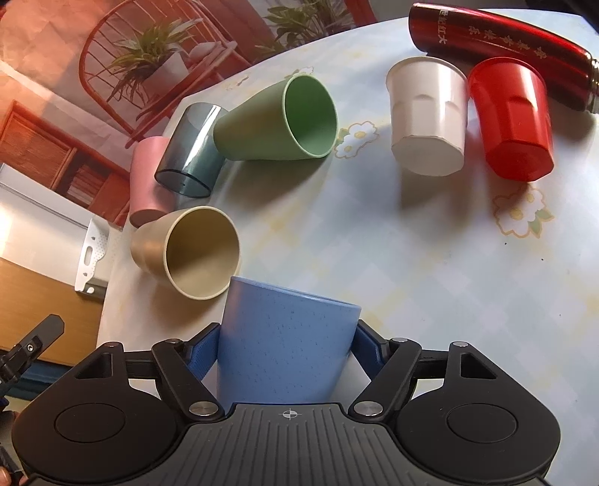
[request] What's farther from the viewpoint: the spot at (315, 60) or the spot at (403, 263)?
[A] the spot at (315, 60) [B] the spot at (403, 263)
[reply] [A]
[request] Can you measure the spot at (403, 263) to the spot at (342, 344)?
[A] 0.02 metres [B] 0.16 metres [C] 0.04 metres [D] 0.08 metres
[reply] [D]
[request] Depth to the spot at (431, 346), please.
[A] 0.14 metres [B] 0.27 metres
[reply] [A]
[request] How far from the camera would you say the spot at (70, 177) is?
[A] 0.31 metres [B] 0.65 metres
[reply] [B]
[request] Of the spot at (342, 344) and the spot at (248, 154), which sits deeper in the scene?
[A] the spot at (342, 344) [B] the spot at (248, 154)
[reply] [B]
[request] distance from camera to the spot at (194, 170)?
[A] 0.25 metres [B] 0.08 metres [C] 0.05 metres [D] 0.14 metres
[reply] [A]
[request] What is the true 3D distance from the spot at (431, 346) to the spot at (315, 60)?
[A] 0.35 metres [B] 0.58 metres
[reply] [A]
